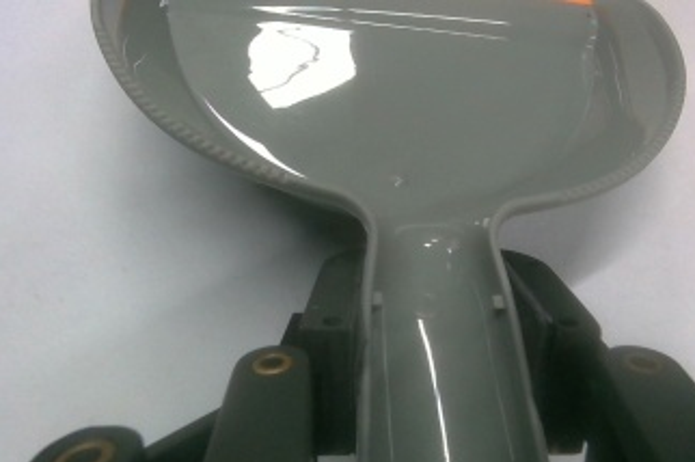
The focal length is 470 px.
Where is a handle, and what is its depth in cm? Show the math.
Position in the image: (452, 447)
Edges: (363, 371), (525, 371)
Apparent size = 525 - 363 = 162 px
True size ~ 2.8 cm
Depth = focal length * true size / apparent size = 470 * 2.8 / 162 = 8.1 cm
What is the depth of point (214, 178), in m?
0.145
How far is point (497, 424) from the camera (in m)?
0.074
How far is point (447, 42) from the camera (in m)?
0.181
